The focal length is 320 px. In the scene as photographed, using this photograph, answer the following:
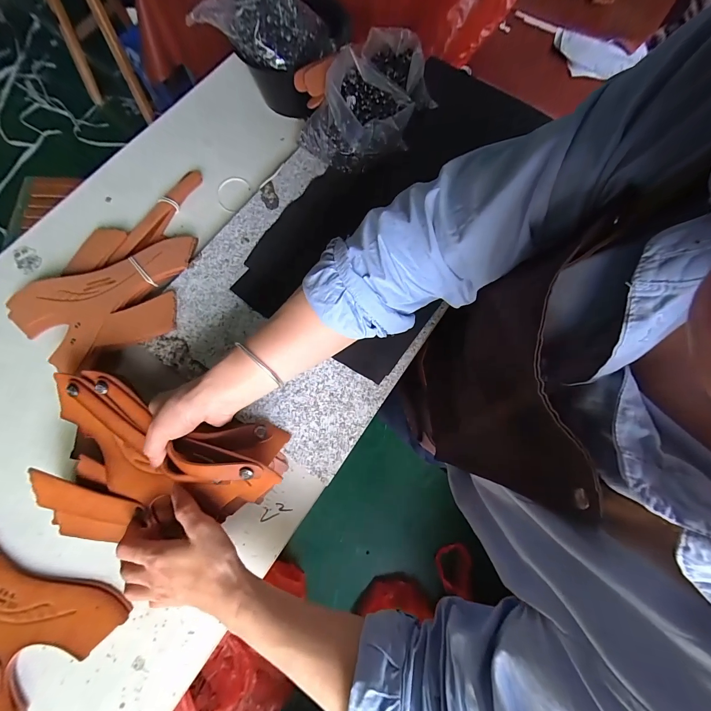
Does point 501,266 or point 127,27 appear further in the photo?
point 127,27

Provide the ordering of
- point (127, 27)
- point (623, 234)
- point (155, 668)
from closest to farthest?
point (623, 234) → point (155, 668) → point (127, 27)

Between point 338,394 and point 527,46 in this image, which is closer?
point 338,394

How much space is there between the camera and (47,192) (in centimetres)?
71.2

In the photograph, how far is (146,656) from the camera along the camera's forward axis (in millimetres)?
312

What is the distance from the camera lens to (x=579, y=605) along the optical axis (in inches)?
7.08

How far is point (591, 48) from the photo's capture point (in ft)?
1.922

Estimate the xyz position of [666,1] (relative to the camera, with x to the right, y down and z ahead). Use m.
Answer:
(0.669, -0.761, 0.678)

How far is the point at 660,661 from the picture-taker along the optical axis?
14.9 centimetres

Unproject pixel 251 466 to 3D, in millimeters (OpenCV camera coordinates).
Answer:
(-95, 102, 290)

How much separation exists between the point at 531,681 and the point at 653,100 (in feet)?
1.028

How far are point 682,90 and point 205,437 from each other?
387 mm

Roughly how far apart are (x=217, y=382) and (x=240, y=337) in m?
0.101

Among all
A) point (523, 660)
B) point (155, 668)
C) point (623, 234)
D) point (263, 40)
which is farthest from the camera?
point (263, 40)

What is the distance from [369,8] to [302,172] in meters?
0.399

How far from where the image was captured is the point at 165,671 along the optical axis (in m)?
0.308

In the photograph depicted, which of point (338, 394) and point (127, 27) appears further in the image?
point (127, 27)

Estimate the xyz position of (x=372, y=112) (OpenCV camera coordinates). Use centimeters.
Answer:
(2.2, -31.4, 40.7)

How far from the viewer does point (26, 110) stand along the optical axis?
120.7cm

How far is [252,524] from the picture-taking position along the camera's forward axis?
0.346 meters

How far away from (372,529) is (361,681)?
2.788ft

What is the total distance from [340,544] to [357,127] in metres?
1.084

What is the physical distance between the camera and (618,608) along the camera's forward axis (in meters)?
0.170
